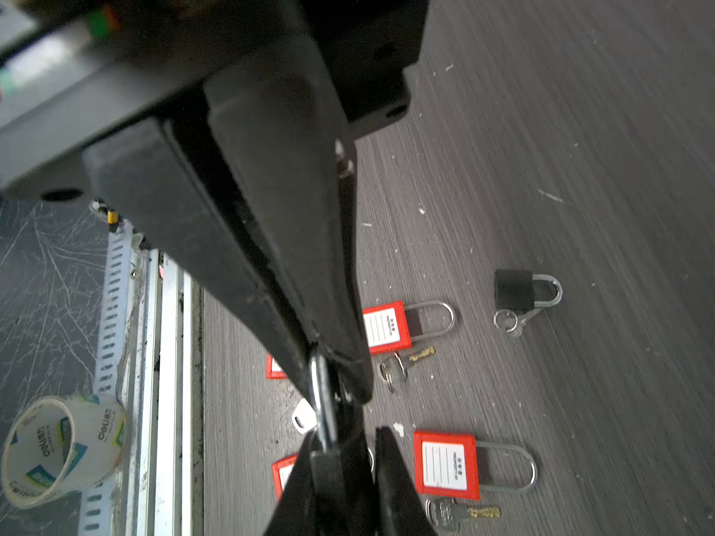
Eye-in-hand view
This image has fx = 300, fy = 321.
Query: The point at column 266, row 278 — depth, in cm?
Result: 6.9 cm.
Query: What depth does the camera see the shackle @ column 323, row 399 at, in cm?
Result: 7.5 cm.
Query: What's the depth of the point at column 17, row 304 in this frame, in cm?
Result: 39.7 cm.
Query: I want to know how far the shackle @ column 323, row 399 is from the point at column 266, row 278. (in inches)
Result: 1.2 in.
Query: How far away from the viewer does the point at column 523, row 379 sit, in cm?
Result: 24.8 cm.
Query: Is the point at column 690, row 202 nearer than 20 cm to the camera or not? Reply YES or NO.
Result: NO.
